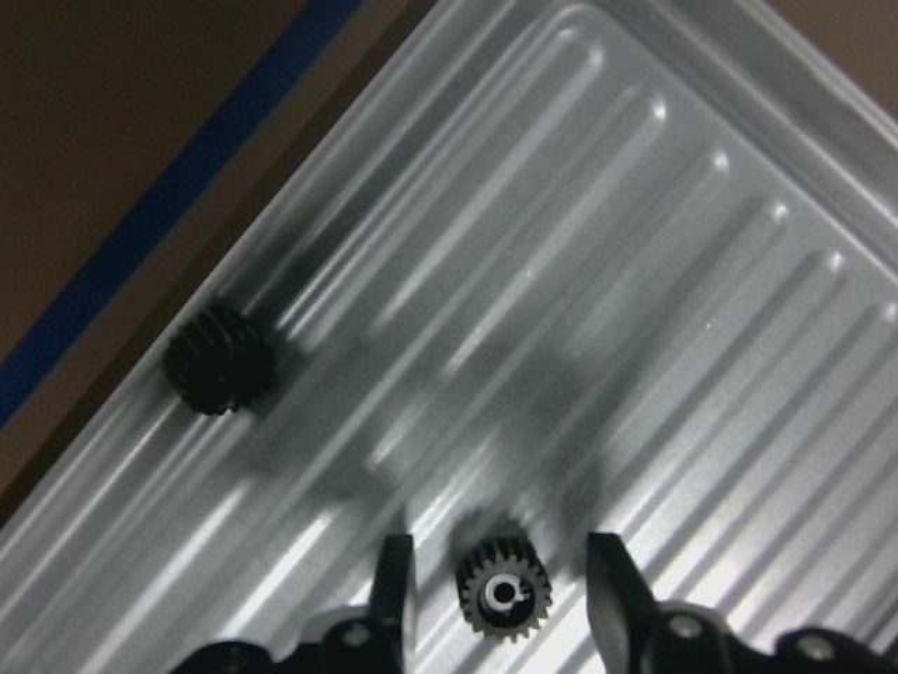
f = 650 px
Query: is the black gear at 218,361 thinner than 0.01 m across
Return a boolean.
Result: false
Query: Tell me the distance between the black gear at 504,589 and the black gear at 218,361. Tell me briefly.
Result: distance from the black gear at 504,589 to the black gear at 218,361 is roughly 0.086 m
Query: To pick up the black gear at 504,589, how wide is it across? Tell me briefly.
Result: A gripper closing on the black gear at 504,589 needs an opening of about 0.022 m.
